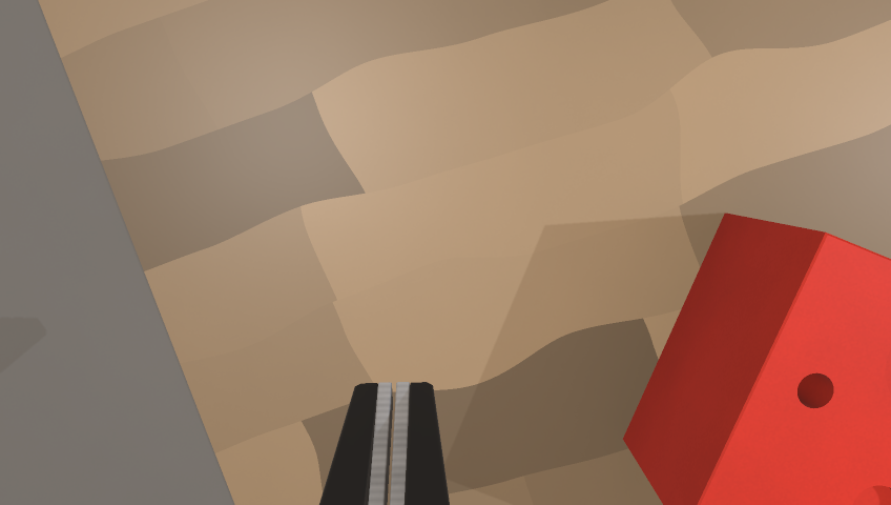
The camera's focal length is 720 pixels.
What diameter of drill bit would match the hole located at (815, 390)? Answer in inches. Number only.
0.4
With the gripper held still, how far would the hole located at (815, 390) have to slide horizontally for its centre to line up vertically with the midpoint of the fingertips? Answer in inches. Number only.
4.1
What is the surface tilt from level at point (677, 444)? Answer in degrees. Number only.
90
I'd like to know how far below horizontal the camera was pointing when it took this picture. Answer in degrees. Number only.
83
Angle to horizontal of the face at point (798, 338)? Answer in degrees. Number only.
0
